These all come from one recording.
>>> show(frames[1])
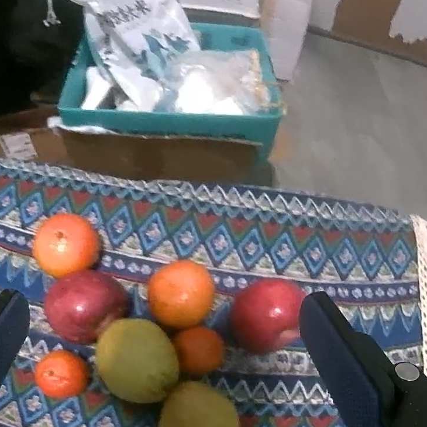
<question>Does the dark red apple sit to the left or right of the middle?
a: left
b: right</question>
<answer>a</answer>
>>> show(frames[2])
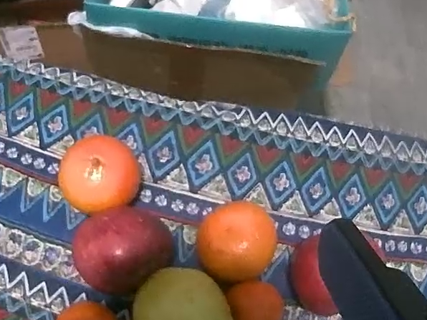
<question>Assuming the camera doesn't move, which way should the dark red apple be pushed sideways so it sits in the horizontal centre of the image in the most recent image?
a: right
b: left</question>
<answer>a</answer>
